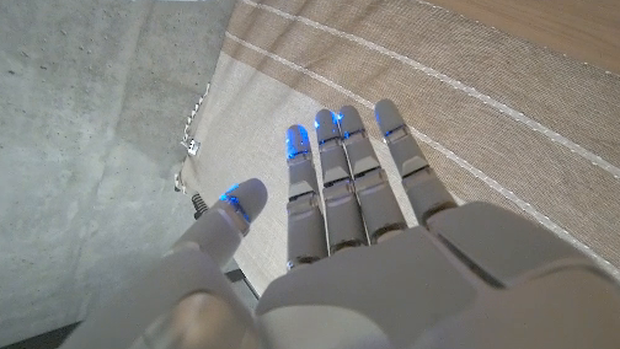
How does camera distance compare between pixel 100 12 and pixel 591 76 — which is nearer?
pixel 591 76

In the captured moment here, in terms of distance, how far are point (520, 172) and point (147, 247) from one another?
1324 mm

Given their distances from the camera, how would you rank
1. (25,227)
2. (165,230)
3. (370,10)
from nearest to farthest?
(370,10) < (25,227) < (165,230)

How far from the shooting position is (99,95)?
81.7 cm

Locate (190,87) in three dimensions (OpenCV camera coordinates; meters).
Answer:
(-0.400, -0.267, 0.971)

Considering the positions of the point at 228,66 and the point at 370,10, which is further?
the point at 228,66

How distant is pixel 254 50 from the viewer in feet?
2.794

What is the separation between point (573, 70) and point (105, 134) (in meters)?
1.122

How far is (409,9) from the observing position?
0.562 metres

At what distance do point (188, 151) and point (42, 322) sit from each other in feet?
2.576

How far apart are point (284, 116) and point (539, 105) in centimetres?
56.3

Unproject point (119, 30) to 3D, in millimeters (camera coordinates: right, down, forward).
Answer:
(-493, -346, 772)

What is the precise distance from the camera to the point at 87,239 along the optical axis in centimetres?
101.6

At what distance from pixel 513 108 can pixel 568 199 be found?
156mm

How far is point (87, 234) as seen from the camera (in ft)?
3.301

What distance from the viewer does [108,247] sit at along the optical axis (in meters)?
1.089

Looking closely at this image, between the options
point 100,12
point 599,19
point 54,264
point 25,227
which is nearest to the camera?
point 599,19

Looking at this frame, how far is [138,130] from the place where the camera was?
3.065ft

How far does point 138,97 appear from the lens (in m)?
0.884

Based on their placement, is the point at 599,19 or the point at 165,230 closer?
the point at 599,19

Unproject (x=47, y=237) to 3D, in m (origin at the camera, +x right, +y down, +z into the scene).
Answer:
(-0.820, 0.185, 0.929)

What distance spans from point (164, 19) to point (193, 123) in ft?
1.036

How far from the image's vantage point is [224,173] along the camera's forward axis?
3.055 feet
